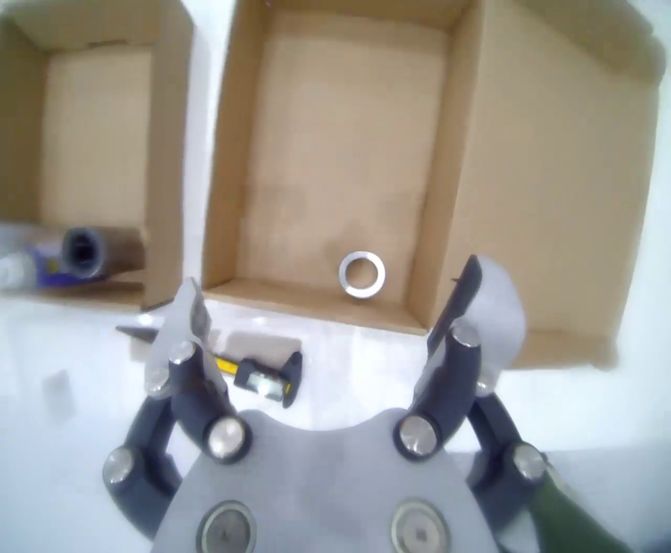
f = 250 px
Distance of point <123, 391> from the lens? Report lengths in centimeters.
32.0
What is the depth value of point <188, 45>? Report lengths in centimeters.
26.2
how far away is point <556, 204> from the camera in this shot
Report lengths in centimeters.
23.2
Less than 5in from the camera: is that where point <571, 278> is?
no
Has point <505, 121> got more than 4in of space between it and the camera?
yes
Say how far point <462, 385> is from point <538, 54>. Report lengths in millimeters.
314
